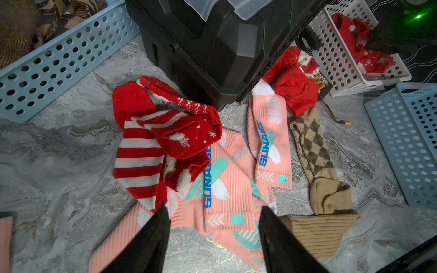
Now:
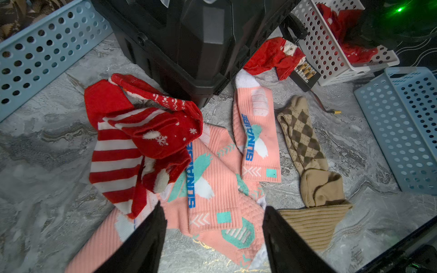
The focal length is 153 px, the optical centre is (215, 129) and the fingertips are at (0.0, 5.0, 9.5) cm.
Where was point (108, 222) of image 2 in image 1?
[130, 216]
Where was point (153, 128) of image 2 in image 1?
[179, 130]
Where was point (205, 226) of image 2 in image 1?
[219, 226]
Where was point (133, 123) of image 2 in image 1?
[159, 124]
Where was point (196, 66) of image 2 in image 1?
[225, 75]
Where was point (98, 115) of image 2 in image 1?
[124, 114]
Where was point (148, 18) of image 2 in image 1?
[182, 28]
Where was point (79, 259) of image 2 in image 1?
[103, 249]
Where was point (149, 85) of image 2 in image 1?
[171, 88]
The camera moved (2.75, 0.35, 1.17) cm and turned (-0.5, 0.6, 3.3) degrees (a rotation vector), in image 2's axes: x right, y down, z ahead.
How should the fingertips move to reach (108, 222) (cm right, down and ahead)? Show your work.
Match in image 1: (130, 216)
Lens distortion: small
With the camera's turn undone = (130, 216) rotated by (0.5, -0.6, -3.3) degrees = (133, 220)
Parallax in x = 133 − 108 = 25 px
Pixels from centre = 133 − 215 = -82 px
Depth = (focal length × move right − pixels from centre × move ahead) ÷ parallax = (153 × 2.75 − (-82) × 1.17) ÷ 25 = (420.75 − (-95.94)) ÷ 25 = 516.69 ÷ 25 = 20.7 cm
Right of the camera ≈ -14.5 cm
Down from the camera ≈ 11.8 cm
From the fingertips = (right, down, depth) − fingertips = (-14.5, 11.8, 20.7) − (0.0, 5.0, 9.5) = (-14.5, 6.8, 11.2) cm
Between the fingers? no
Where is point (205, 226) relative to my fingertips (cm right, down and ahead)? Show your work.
Match in image 1: (219, 226)
Lens distortion: small
With the camera's turn undone = (219, 226) rotated by (0.5, -0.6, -3.3) degrees = (223, 224)
Parallax in x = 223 − 205 = 18 px
Pixels from centre = 223 − 215 = 8 px
Depth = (focal length × move right − pixels from centre × move ahead) ÷ parallax = (153 × 2.75 − 8 × 1.17) ÷ 18 = (420.75 − 9.36) ÷ 18 = 411.39 ÷ 18 = 22.9 cm
Right of the camera ≈ -1.5 cm
Down from the camera ≈ 13.6 cm
From the fingertips = (right, down, depth) − fingertips = (-1.5, 13.6, 22.9) − (0.0, 5.0, 9.5) = (-1.5, 8.6, 13.4) cm
Between the fingers? no
